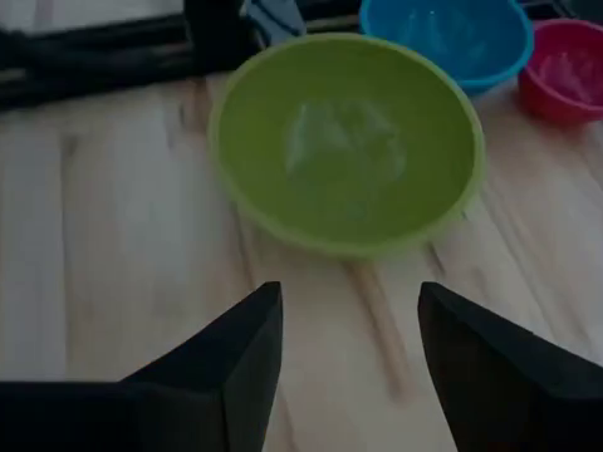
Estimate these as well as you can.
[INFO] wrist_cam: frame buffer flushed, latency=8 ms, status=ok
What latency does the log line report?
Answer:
8 ms
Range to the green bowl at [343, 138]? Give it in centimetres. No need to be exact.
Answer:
About 34 centimeters
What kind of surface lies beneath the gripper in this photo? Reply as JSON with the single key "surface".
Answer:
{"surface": "light wood with visible grain"}
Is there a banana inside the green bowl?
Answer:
No, there is no banana in the green bowl.
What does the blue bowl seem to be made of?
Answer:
The blue bowl seems to be made of plastic.
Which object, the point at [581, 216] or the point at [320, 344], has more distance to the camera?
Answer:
The point at [581, 216]
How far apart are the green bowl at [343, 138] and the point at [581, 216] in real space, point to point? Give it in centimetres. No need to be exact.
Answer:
About 22 centimeters
